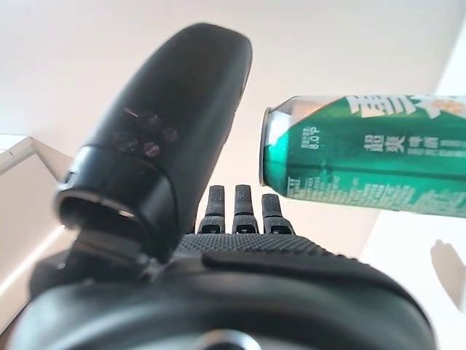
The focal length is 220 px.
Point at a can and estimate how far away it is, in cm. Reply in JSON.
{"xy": [378, 164], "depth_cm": 10.2}
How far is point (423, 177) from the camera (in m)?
0.099
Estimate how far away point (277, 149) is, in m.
0.116
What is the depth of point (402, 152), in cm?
9.8
